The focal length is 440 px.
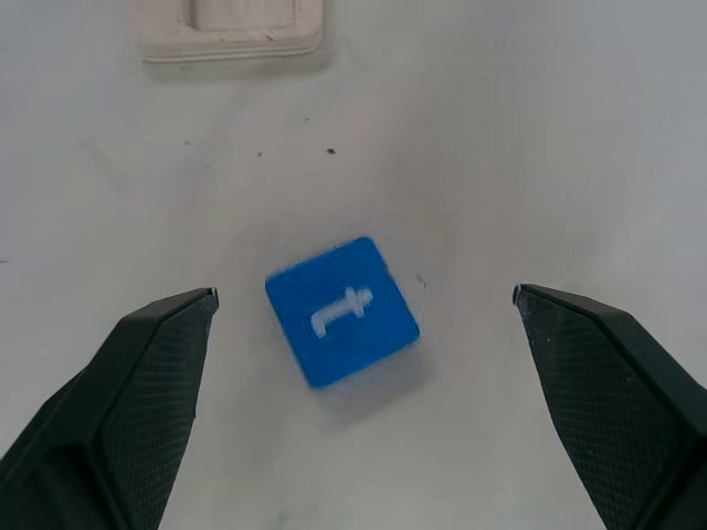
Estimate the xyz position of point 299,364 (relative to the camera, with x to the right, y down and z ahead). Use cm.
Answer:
(-1.4, 2.9, 12.5)

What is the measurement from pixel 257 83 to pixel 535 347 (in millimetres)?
131

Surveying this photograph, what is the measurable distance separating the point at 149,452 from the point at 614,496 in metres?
0.073

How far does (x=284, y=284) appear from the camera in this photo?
0.425 feet

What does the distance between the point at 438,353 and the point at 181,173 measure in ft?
0.344

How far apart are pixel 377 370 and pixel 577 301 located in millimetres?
64

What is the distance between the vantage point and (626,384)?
0.065 metres

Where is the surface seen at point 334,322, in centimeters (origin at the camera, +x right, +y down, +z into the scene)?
(-0.4, 1.7, 12.7)

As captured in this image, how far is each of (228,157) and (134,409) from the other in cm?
10.9

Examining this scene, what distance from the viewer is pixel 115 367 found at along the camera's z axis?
65 millimetres

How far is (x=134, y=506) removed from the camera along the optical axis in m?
0.063

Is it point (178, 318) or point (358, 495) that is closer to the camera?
point (178, 318)

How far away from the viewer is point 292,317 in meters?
0.126

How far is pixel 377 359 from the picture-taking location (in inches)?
4.97

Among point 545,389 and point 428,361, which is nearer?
point 545,389

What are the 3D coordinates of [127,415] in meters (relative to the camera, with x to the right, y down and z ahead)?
(-0.031, 0.021, 0.061)

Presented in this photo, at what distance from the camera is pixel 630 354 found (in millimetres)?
66

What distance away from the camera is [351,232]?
0.478ft

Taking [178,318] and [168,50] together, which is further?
[168,50]

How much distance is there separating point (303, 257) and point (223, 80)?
76 mm

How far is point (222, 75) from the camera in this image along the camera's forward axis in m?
0.161
